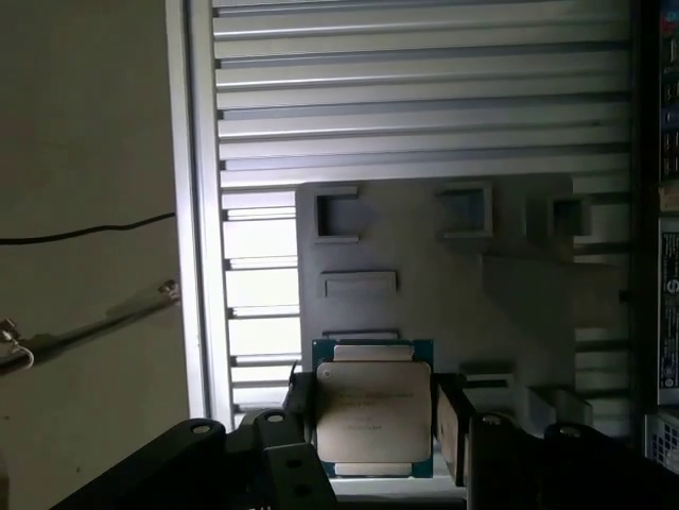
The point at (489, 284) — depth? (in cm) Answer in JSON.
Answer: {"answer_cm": 32.7}
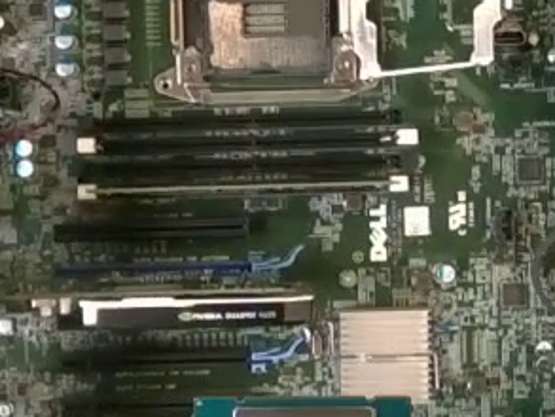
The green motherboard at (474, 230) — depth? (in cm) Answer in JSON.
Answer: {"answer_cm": 35.7}
